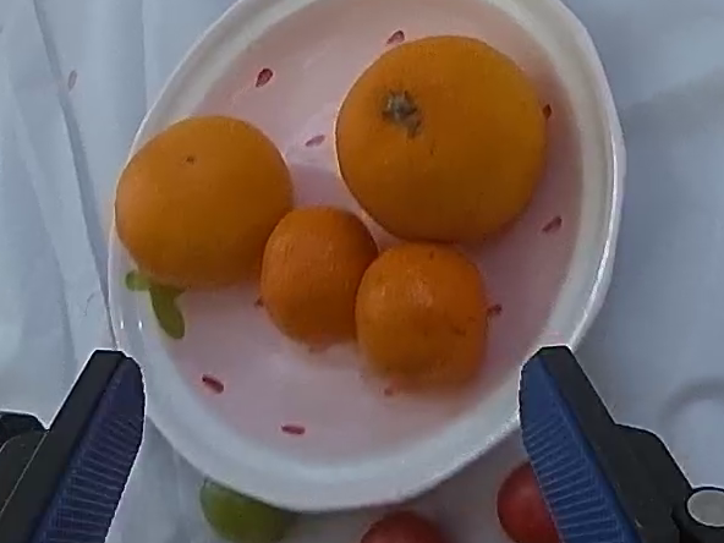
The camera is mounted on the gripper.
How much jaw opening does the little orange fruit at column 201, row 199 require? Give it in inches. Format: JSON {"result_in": 2.5}
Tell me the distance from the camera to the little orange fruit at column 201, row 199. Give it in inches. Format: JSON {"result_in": 9.8}
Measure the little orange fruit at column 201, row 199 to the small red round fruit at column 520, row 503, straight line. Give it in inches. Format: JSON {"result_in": 5.5}
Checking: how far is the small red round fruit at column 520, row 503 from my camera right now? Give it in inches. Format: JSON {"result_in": 7.2}
